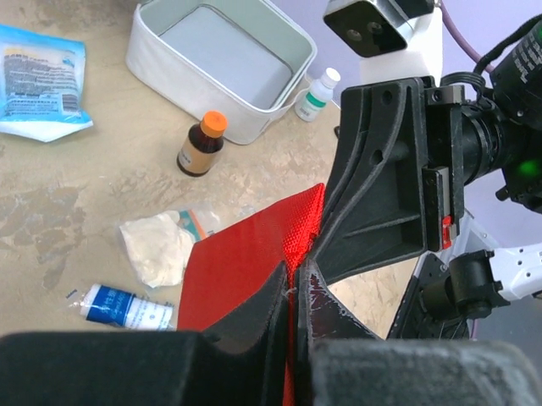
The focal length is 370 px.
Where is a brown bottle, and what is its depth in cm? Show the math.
Pixel: (201, 147)
Endpoints: (188, 136), (218, 151)
Span in the image = √((218 - 188)² + (151 - 136)²) = 34 px
True span ≈ 4.0 cm
Distance from the camera = focal length × true span / span in the image = 370 × 4.0 / 34 = 43.5 cm
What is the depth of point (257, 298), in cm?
10.4
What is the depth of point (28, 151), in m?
0.396
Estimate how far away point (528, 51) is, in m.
0.217
